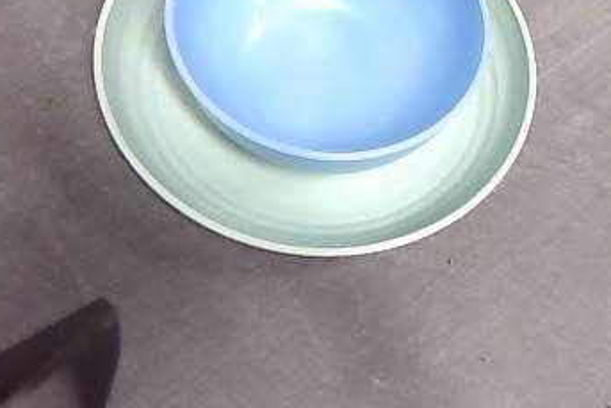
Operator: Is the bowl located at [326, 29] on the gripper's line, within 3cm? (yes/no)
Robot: No
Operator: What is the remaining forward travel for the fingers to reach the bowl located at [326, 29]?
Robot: Roughly 28.2cm
